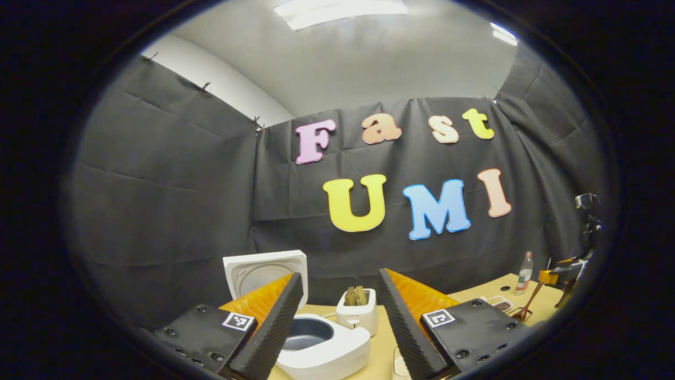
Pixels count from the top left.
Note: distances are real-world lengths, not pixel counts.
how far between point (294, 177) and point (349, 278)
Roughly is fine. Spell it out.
seventy-six centimetres
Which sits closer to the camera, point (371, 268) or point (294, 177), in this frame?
point (371, 268)
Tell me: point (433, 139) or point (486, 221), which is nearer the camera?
point (486, 221)
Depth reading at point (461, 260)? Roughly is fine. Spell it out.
sixty-eight centimetres
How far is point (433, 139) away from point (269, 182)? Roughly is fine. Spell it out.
one hundred ten centimetres
